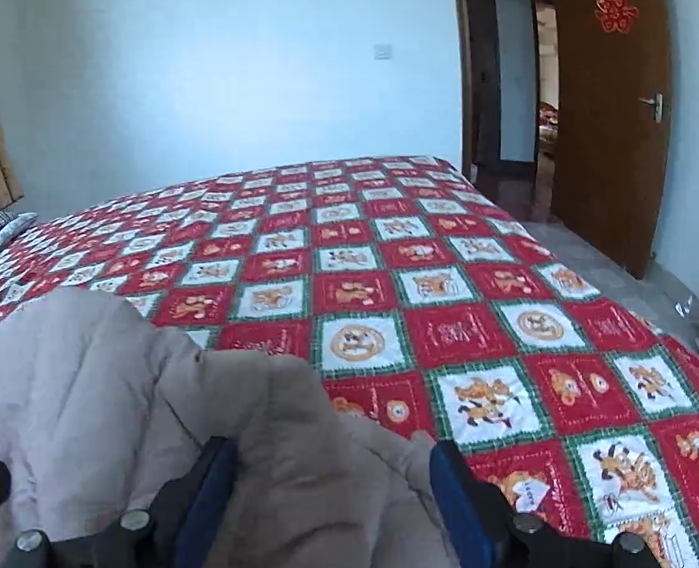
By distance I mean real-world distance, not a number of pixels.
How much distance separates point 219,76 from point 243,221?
4.995 ft

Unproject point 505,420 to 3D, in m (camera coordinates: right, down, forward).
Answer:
(0.122, 0.100, 0.266)

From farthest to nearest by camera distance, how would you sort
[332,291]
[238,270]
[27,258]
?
[27,258]
[238,270]
[332,291]

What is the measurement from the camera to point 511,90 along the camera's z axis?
3392 mm

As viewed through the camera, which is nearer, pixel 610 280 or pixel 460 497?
pixel 460 497

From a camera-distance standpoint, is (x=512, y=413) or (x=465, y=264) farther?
(x=465, y=264)

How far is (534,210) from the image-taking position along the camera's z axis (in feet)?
8.962

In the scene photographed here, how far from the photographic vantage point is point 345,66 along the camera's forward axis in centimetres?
183.7

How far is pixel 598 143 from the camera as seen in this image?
1.851m

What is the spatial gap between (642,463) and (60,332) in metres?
0.369

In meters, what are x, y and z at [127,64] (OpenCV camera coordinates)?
(-1.168, -1.282, 1.621)

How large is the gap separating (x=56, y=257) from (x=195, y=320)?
0.601 meters

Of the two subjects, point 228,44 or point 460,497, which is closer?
point 460,497

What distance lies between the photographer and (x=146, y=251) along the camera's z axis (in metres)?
0.651

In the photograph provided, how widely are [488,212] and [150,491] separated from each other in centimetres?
71.0

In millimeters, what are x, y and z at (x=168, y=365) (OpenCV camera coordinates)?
(-63, 27, 121)

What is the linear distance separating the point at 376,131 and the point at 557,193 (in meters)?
1.399

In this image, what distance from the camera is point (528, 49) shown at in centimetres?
316.8

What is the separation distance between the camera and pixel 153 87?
1.724 m

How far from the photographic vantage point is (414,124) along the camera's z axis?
202.2cm

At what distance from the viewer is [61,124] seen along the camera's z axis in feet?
5.504

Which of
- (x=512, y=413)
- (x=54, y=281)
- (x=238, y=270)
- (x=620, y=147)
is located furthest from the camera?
(x=620, y=147)

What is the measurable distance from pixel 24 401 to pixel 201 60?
2.145m
